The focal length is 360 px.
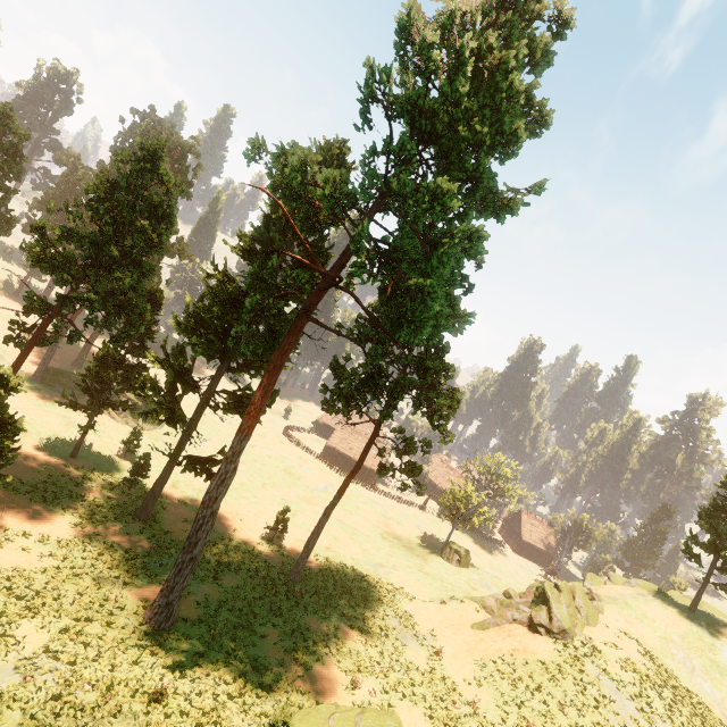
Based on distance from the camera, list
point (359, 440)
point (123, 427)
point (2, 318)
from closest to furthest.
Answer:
1. point (123, 427)
2. point (2, 318)
3. point (359, 440)

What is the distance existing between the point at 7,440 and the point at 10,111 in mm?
38329

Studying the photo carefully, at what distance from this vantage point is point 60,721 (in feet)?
39.8

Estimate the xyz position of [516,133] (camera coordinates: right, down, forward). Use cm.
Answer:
(719, -1083, 1711)

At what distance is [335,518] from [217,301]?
114ft

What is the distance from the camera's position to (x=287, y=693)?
1767 cm

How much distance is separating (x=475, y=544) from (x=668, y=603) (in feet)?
116

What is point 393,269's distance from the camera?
22750 mm

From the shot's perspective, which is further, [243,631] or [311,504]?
[311,504]

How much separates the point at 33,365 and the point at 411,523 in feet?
188

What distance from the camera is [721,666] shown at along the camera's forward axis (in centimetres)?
2734

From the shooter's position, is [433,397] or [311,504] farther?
[311,504]

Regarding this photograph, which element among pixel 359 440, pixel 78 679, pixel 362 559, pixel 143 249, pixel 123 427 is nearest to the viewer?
pixel 78 679

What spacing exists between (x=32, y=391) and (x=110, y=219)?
30.4 metres

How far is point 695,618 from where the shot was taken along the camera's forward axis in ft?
102

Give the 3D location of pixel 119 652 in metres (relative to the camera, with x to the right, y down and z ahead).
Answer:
(-10.76, 12.76, 16.05)

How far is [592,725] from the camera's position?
19.7 meters

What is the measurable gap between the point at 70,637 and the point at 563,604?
3085 centimetres

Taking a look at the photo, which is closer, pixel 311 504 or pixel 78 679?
pixel 78 679

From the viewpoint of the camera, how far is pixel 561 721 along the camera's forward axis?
65.1 feet

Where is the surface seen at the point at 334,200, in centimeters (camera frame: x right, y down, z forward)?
(-170, -957, 2134)

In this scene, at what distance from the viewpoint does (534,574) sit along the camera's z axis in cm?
6831

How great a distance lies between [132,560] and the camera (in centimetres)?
2300
